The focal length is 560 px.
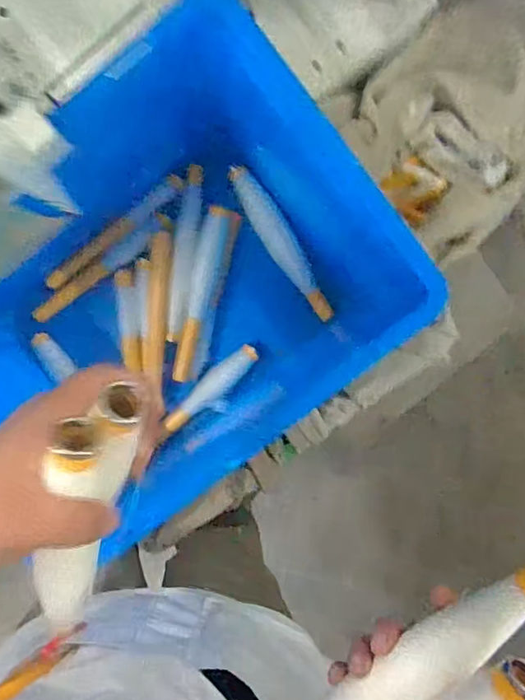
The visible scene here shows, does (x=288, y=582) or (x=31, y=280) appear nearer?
(x=31, y=280)

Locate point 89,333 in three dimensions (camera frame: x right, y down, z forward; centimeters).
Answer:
(-22.4, -2.0, 71.3)

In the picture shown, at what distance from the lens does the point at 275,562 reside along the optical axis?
4.272ft

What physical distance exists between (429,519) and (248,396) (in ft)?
2.569

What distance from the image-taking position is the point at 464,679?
30.6 centimetres

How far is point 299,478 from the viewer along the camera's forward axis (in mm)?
1309

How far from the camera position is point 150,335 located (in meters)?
0.679

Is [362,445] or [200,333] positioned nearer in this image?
[200,333]

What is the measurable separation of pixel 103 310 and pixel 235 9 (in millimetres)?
393

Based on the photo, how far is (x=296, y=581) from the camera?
1293 millimetres

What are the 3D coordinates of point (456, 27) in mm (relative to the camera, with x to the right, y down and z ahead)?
(382, -640, 1218)

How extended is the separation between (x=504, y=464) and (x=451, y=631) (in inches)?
43.55

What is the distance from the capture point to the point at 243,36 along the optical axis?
0.441 metres

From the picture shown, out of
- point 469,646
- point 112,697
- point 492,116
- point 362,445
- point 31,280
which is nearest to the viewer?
point 469,646

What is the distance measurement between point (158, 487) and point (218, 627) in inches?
8.07

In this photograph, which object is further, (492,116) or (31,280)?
(492,116)

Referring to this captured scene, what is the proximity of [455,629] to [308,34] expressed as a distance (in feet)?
3.261

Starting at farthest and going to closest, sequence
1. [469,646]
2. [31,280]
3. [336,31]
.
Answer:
[336,31], [31,280], [469,646]

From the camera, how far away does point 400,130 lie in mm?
1108

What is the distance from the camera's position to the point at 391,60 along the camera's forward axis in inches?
40.90

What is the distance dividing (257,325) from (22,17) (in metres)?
0.732

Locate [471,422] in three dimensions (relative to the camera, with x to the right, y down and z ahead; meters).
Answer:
(0.465, 0.165, 1.309)

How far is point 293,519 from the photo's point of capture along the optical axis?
1.302m
